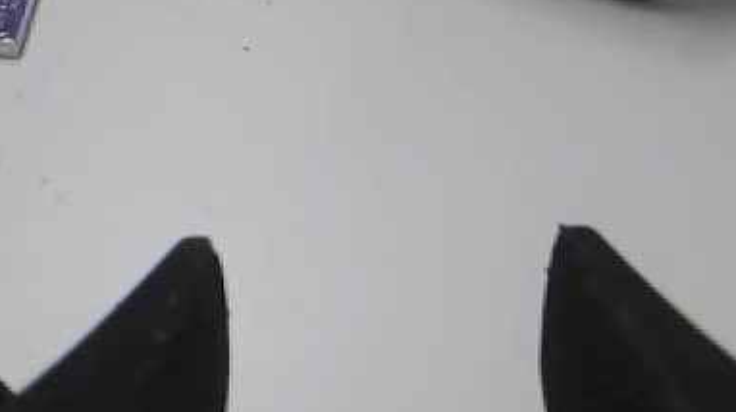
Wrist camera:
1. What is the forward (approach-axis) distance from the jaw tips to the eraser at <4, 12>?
Estimated 32.0 cm.
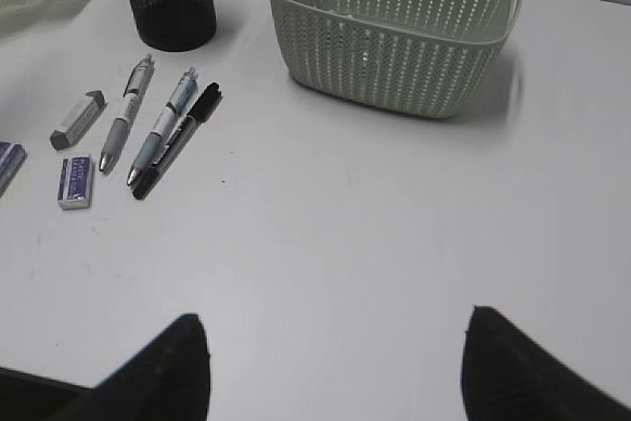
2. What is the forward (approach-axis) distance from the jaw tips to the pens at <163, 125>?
Estimated 35.5 cm.
